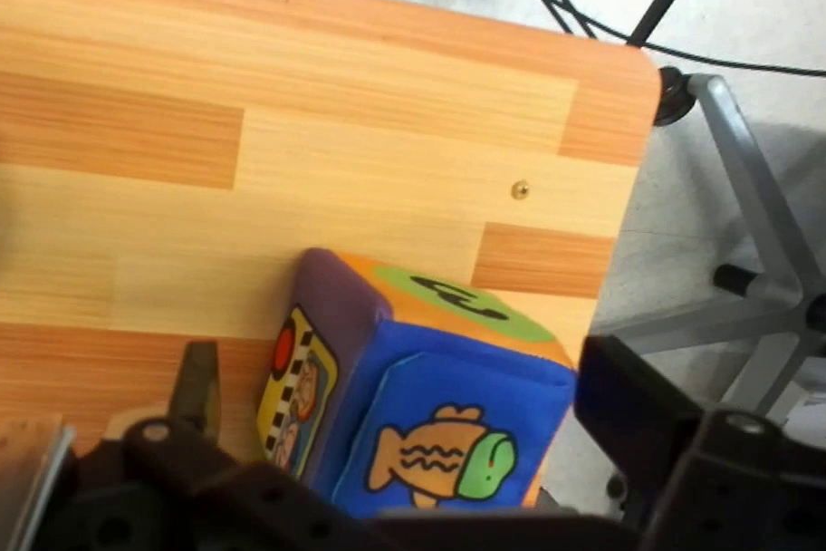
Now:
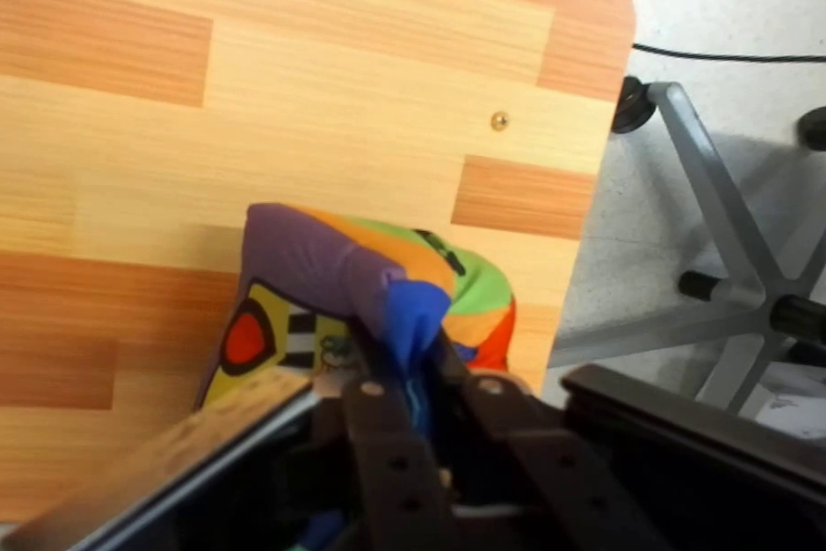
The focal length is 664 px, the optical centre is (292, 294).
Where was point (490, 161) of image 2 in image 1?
[510, 228]
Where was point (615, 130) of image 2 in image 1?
[651, 124]
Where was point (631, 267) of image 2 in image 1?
[665, 260]
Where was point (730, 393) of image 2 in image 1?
[762, 390]
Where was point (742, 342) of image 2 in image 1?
[776, 340]
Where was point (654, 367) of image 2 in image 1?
[685, 359]
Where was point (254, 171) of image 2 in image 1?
[283, 246]
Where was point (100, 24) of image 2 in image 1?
[137, 118]
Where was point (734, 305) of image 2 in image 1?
[769, 304]
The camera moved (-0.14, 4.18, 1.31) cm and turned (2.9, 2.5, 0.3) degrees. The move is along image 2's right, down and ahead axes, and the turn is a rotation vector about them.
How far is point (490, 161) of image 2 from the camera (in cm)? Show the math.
Same point in image 1: (510, 228)
Lens distortion: small
Without the rotation = (510, 228) rotated by (-2.9, -2.5, -0.3) degrees = (477, 261)
Parallax in y = 261 - 161 = 100 px
Pixels from centre = 261 - 294 = -33 px
Depth = (focal length * move down - pixels from centre * move ahead) / parallax = (664 * 4.18 - (-33) * 1.31) / 100 = (2775.52 - (-43.23)) / 100 = 2818.75 / 100 = 28.2 cm
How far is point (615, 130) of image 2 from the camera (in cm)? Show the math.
Same point in image 1: (651, 124)
Lens distortion: small
Without the rotation = (651, 124) rotated by (-2.9, -2.5, -0.3) degrees = (610, 161)
Parallax in y = 161 - 130 = 31 px
Pixels from centre = 161 - 294 = -133 px
Depth = (focal length * move down - pixels from centre * move ahead) / parallax = (664 * 4.18 - (-133) * 1.31) / 31 = (2775.52 - (-174.23)) / 31 = 2949.75 / 31 = 95.2 cm
